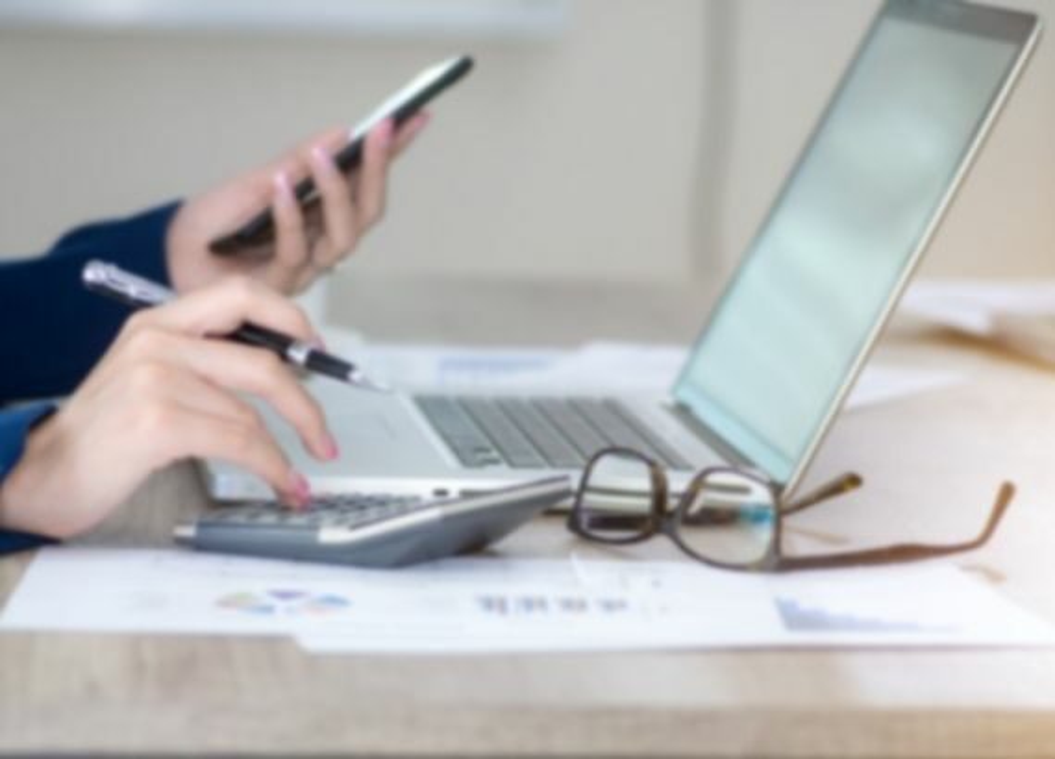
Query: From the image, estimate how long the smartphone @ <352, 149> really is. In meters, please. Answer in a sentence.
Result: The longest measurement of the smartphone @ <352, 149> is around 0.15 m.
Query: Roughly how long would you say the eyeglasses is in meters? Answer in a sentence.
Result: The physical length of the eyeglasses comes to roughly 0.15 m.
Query: Which is at a greater distance from the camera, the smartphone @ <352, 149> or the calculator? Answer in a sentence.
Result: In this photo, of the smartphone @ <352, 149> and the calculator, the more distant one is the smartphone.
